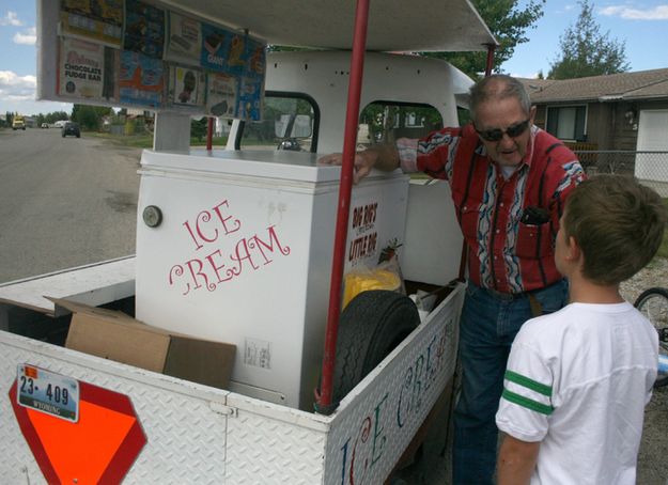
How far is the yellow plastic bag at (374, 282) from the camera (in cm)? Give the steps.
Edge pixels: (342, 298), (401, 279)
Real size ≈ 27.3 cm
Size in pixels = √((401 − 342)² + (298 − 279)²) = 62 px
Focal length ≈ 580 px
Depth = focal length × real size ÷ size in pixels = 580 × 27.3 ÷ 62 = 255.4 cm
